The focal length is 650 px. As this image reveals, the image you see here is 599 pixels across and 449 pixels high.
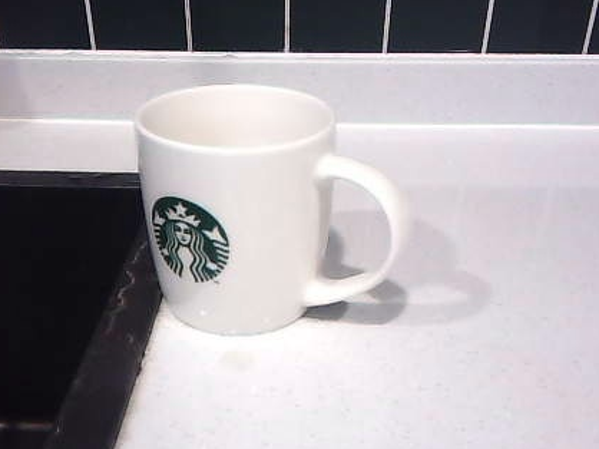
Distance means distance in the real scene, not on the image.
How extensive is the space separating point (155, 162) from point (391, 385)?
0.132 meters

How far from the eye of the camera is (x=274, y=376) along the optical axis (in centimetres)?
26.9

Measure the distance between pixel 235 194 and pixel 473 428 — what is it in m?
0.126

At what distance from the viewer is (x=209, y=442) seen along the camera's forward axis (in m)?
0.236

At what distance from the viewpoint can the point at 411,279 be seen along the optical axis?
1.111ft

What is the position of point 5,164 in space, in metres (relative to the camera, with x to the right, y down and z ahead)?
(-0.209, -0.043, 0.457)

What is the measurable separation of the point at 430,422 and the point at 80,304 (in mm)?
292

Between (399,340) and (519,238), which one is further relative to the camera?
(519,238)

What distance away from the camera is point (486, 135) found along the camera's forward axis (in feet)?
1.730

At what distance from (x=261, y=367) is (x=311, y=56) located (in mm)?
317

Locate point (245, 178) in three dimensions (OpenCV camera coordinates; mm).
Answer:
(-21, -18, 249)

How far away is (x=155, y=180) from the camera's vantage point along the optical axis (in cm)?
26.4

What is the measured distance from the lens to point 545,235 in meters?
0.381

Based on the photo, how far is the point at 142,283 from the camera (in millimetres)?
319

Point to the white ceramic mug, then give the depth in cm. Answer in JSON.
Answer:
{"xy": [240, 210], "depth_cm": 25.5}

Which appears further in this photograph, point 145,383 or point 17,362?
point 17,362

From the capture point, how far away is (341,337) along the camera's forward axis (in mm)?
293

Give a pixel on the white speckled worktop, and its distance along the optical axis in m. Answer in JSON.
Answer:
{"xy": [490, 389], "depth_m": 0.265}

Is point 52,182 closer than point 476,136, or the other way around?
point 52,182
